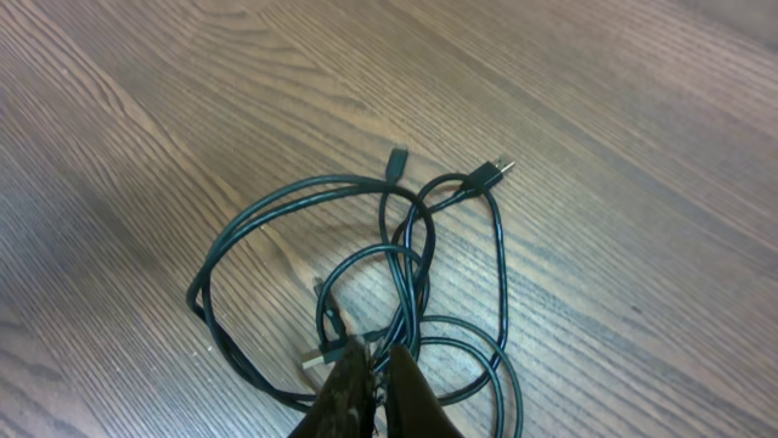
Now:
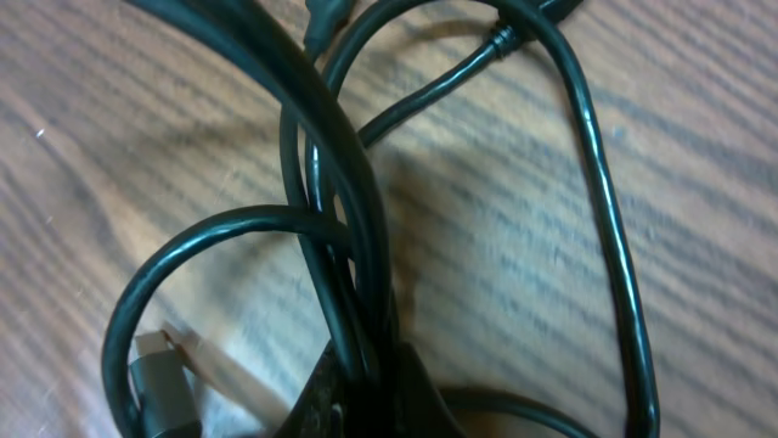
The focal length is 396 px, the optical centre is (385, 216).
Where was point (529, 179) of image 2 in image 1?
[474, 248]
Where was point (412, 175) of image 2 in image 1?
[426, 246]
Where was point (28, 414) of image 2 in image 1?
[251, 349]
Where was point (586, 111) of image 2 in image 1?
[495, 221]
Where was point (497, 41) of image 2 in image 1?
[463, 193]
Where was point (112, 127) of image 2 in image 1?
[294, 222]
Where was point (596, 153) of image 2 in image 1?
[500, 238]
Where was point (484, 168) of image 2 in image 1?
[455, 243]
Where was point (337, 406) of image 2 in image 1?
on the gripper
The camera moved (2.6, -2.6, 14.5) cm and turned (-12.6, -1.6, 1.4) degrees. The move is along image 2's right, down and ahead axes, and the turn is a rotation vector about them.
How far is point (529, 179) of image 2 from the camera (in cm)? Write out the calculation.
Match in image 1: (474, 248)
Lens distortion: small
With the camera's turn undone = (474, 248) rotated by (12.6, 1.6, -1.4) degrees = (486, 158)
Disparity in x = 486 - 529 = -43 px
Pixels from centre = 486 - 385 = 101 px
Depth = (focal length * move right - pixels from centre * move ahead) / disparity = (396 * 2.6 - 101 * 14.5) / (-43) = (1029.6 - 1464.5) / (-43) = -434.9 / (-43) = 10.1 cm
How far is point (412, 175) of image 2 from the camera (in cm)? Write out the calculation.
Match in image 1: (426, 246)
Lens distortion: small
With the camera's turn undone = (426, 246) rotated by (12.6, 1.6, -1.4) degrees = (437, 157)
Disparity in x = 437 - 412 = 25 px
Pixels from centre = 437 - 385 = 52 px
Depth = (focal length * move right - pixels from centre * move ahead) / disparity = (396 * 2.6 - 52 * 14.5) / 25 = (1029.6 - 754) / 25 = 275.6 / 25 = 11.0 cm
